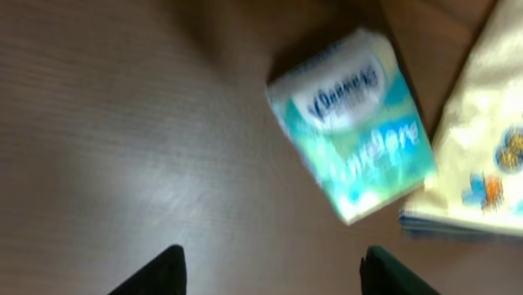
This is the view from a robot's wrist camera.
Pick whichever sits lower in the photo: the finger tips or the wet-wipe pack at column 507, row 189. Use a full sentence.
The finger tips are lower in the photo.

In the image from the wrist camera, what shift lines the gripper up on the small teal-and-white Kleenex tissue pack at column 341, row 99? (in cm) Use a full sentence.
For the TCP to aim directly at the small teal-and-white Kleenex tissue pack at column 341, row 99, the required in-plane correction is 2.7 cm to the right and 3.4 cm up.

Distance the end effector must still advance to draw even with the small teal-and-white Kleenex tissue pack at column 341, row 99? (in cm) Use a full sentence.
The remaining forward travel before the fingers are even with the small teal-and-white Kleenex tissue pack at column 341, row 99 is 4.9 cm.

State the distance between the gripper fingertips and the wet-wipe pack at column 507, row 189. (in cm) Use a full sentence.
The Euclidean distance from the gripper fingertips to the wet-wipe pack at column 507, row 189 is 13.2 cm.

